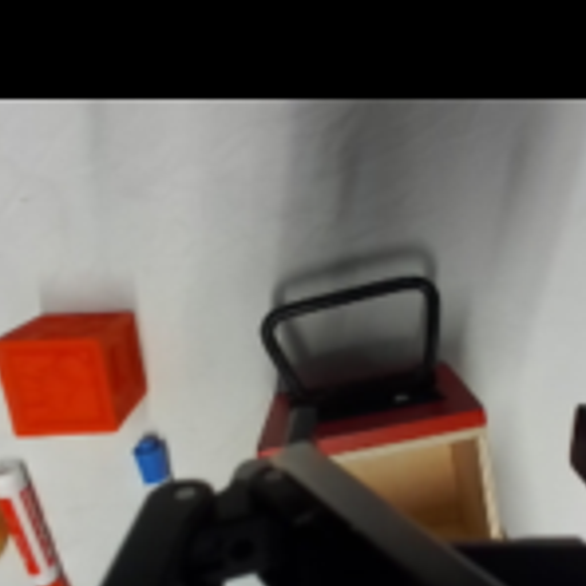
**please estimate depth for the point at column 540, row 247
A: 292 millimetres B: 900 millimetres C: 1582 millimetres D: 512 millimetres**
A

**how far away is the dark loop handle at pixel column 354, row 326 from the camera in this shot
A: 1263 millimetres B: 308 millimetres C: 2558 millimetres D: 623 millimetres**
B

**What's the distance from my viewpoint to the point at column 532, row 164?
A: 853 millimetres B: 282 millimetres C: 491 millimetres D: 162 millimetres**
B

